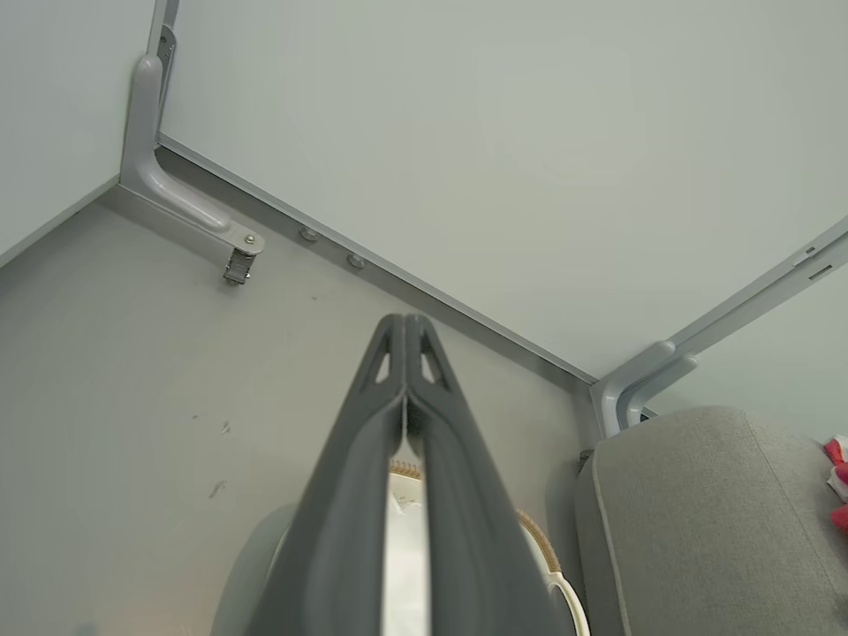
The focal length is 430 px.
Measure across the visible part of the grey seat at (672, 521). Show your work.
Actual size ≈ 30.3 cm
Endpoints: (576, 521), (829, 521)
Size in pixels = 829 - 576 = 253 px
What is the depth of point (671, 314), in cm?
77.3
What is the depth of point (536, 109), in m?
0.58
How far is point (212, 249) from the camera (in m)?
0.68
